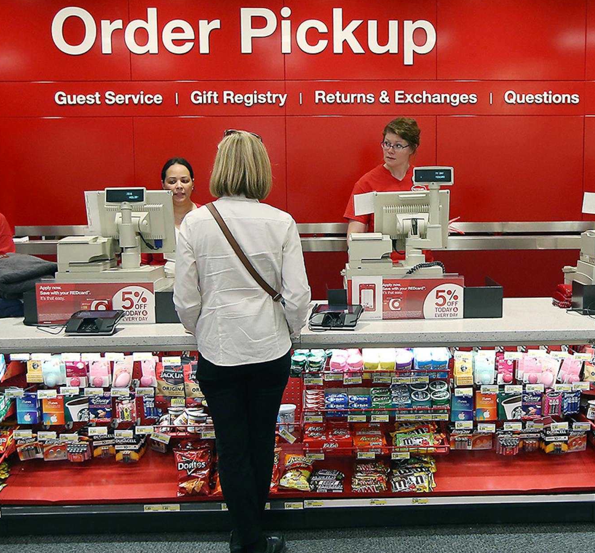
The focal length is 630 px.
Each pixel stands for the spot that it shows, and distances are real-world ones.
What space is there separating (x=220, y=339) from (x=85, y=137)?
9.98ft

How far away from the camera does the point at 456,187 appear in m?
4.94

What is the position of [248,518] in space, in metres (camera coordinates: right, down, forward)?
(-0.20, 0.99, 2.55)

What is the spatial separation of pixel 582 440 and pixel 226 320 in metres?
1.86

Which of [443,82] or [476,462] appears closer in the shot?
[476,462]

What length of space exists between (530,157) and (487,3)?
3.97 ft

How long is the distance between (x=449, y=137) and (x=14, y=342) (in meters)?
3.54

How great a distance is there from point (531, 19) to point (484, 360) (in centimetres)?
317

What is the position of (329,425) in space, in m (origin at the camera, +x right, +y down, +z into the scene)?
(0.15, 0.70, 2.93)

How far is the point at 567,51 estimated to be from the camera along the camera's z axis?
191 inches

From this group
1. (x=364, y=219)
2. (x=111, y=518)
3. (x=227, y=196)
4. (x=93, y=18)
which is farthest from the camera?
(x=93, y=18)

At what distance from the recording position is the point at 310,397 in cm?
289

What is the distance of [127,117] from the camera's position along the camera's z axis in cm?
475

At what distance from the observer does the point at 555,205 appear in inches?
196

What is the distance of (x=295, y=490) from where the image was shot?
2831mm

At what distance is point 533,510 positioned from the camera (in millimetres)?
2841

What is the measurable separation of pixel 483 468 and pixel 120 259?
80.2 inches

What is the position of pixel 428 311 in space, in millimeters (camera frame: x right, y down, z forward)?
(599, 158, 2872)

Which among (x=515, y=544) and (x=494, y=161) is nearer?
(x=515, y=544)

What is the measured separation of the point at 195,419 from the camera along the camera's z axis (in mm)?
2869

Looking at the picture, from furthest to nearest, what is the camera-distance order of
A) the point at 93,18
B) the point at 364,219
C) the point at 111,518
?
the point at 93,18 > the point at 364,219 > the point at 111,518

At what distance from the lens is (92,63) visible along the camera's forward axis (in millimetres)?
4680

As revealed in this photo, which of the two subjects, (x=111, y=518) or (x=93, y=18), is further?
(x=93, y=18)
